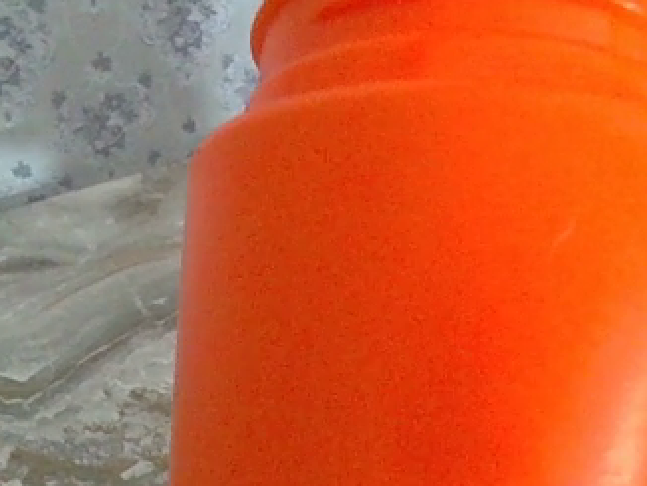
From the lens, the surface at column 2, row 133 is about 50.8 centimeters away.
In the comparison between the surface at column 598, row 36 and the surface at column 229, row 20, the closer to the camera is the surface at column 598, row 36.
Measured from the camera, the surface at column 106, row 104 is 53.6 centimeters away.
The surface at column 183, row 64 is at a depth of 54.9 centimeters.
A string stretched from the surface at column 106, row 104 to the surface at column 2, row 133 would measure 6.5 centimeters.
